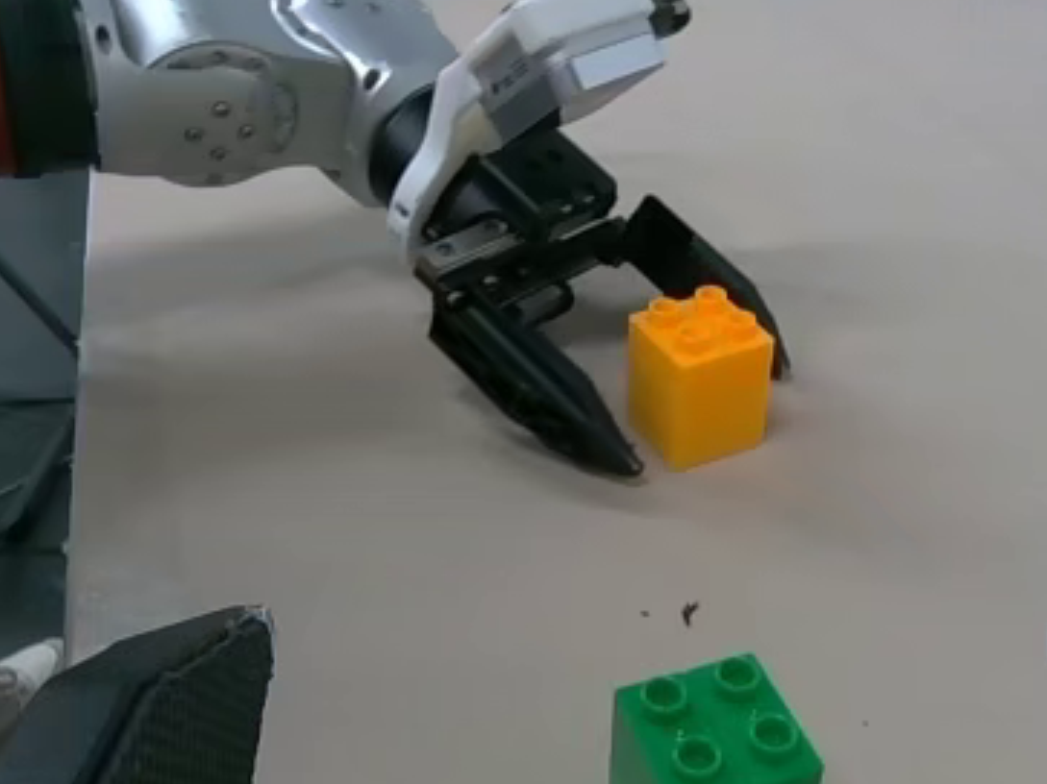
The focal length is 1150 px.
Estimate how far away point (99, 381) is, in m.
0.37
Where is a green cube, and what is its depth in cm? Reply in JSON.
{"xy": [716, 771], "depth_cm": 20.1}
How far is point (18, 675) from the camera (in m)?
1.20
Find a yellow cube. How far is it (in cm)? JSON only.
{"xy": [702, 358], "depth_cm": 30.8}
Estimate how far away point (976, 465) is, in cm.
32.5
